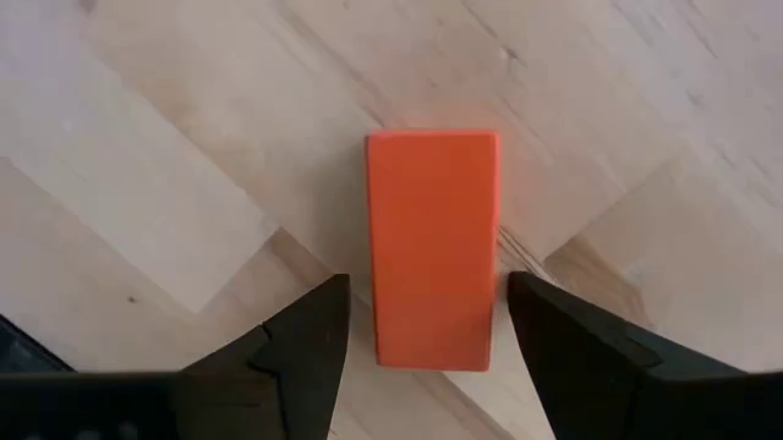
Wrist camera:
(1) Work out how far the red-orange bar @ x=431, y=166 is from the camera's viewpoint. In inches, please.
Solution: 3.0 inches
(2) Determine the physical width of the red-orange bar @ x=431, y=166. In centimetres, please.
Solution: 2.5 centimetres
